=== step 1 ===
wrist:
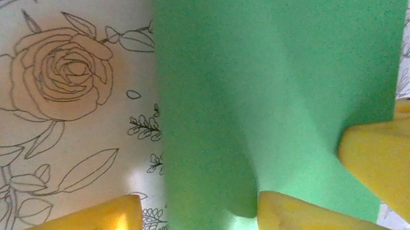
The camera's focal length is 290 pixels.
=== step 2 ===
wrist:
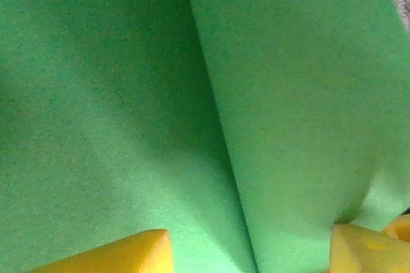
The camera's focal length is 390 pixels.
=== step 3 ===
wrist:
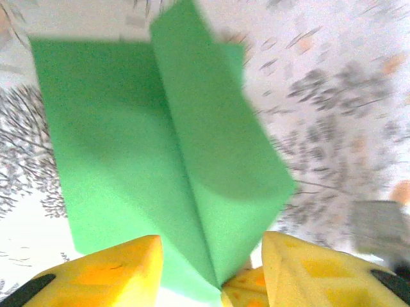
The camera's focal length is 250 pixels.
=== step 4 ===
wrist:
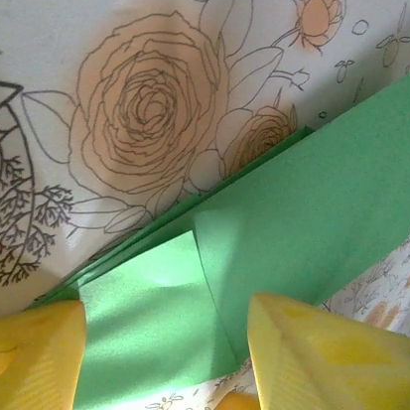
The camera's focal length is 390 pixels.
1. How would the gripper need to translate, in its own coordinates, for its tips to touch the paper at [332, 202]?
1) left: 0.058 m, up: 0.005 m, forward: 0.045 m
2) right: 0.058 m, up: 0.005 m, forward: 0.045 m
2
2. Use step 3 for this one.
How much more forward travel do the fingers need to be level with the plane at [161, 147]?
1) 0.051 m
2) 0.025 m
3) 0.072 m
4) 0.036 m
1
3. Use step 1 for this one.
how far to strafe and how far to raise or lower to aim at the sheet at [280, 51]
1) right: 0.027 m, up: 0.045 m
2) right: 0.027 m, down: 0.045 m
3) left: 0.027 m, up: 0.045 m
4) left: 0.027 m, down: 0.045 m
1
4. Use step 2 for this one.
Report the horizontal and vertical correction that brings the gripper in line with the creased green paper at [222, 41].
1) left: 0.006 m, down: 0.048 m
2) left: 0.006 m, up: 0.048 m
2
